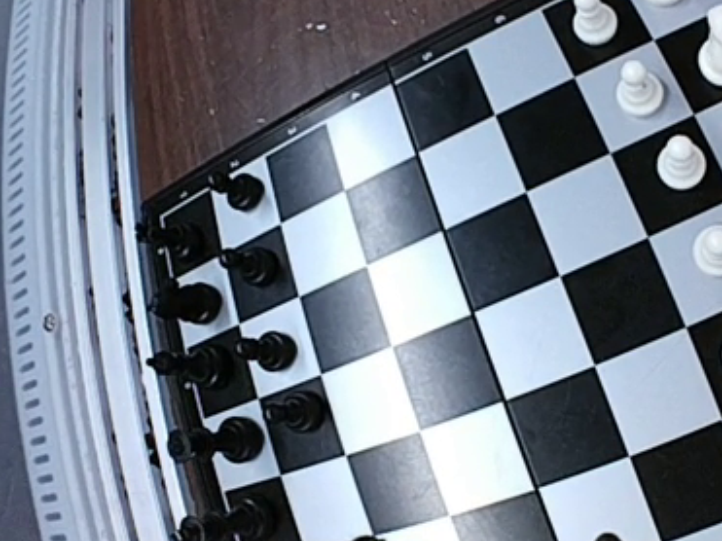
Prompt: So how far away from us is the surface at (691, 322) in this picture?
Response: The surface at (691, 322) sits about 18.6 centimeters away.

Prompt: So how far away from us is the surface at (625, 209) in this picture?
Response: The surface at (625, 209) sits about 20.0 centimeters away.

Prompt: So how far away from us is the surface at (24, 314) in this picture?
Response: The surface at (24, 314) sits about 37.1 centimeters away.

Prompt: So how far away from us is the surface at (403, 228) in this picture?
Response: The surface at (403, 228) sits about 23.8 centimeters away.

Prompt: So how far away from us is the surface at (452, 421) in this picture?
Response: The surface at (452, 421) sits about 22.0 centimeters away.

